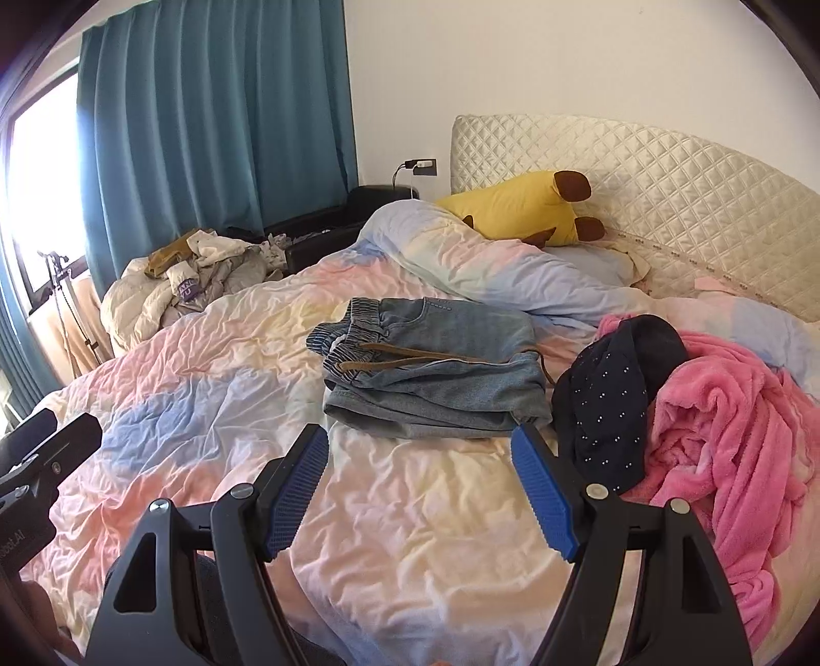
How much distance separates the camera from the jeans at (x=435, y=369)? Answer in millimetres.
408 mm.
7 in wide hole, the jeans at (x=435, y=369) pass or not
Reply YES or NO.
NO.
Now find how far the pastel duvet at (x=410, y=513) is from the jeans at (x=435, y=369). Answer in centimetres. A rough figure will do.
18 cm.
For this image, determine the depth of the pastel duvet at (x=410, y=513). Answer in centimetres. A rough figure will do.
32 cm.
